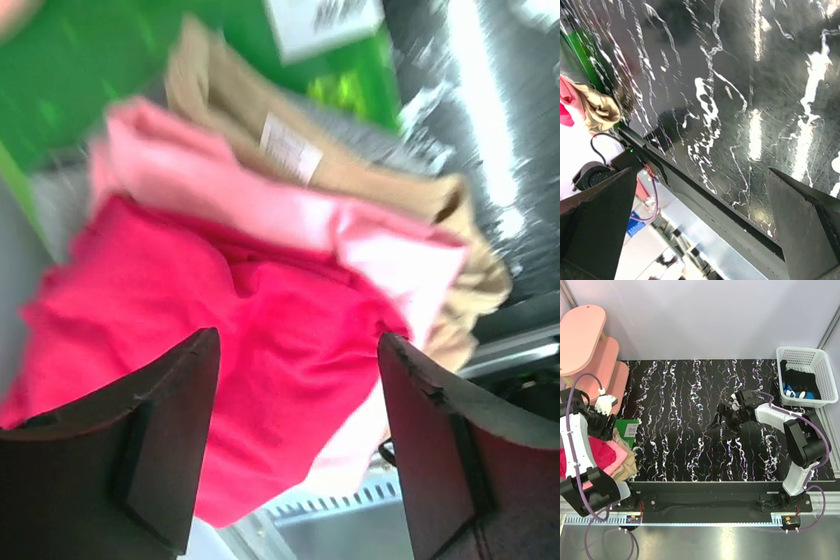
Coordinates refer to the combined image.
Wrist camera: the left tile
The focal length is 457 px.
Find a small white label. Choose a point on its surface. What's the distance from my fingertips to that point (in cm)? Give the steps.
Where the fingertips would meet: pixel (299, 343), depth ≈ 14.9 cm
Small white label: pixel (286, 146), depth ≈ 21.3 cm
Ahead = object depth − fingertip depth = 21.3 − 14.9 = 6.4 cm
Right of the fingertips ≈ -0.7 cm
Down from the fingertips ≈ -8.4 cm
Distance = √(ahead² + right² + down²) = √(6.4² + (-0.7)² + (-8.4)²) = 10.6 cm
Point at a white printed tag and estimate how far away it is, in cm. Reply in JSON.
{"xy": [321, 19], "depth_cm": 22.9}
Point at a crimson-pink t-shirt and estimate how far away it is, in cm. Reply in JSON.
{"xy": [245, 361], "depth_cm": 23.6}
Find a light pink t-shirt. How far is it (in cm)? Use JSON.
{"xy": [280, 216], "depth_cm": 21.7}
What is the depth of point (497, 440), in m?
0.063
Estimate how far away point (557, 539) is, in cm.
5.3
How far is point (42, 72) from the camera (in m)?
0.257
